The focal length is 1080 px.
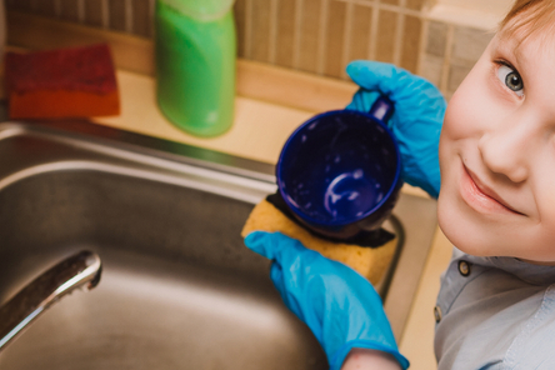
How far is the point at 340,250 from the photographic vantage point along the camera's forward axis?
1.08 metres

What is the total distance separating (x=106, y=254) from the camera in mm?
1371

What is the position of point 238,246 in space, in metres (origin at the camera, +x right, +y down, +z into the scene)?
(-0.05, 0.07, 1.31)

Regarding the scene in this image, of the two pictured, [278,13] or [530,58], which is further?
[278,13]

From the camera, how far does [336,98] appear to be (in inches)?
53.6

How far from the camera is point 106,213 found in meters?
1.34

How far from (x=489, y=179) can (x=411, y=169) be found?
0.40 metres

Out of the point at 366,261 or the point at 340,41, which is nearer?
the point at 366,261

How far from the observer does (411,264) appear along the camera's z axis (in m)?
1.20

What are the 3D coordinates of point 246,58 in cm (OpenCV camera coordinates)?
(-4, -16, 138)

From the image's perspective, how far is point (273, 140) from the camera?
134 centimetres

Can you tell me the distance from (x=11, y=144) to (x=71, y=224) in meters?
0.12

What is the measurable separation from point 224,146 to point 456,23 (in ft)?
1.04

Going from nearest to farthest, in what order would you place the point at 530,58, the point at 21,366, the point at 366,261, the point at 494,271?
the point at 530,58 → the point at 494,271 → the point at 366,261 → the point at 21,366

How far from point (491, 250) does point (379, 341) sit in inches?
8.9

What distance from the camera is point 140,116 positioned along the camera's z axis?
1356 mm

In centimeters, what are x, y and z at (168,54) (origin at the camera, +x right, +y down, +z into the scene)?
(-13, -15, 129)

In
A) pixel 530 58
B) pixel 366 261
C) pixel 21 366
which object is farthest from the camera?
pixel 21 366

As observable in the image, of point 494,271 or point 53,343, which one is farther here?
point 53,343

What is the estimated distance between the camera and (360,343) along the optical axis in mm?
965

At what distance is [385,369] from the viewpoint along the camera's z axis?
38.2 inches

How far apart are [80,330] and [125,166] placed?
0.68 ft

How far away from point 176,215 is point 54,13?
321 mm
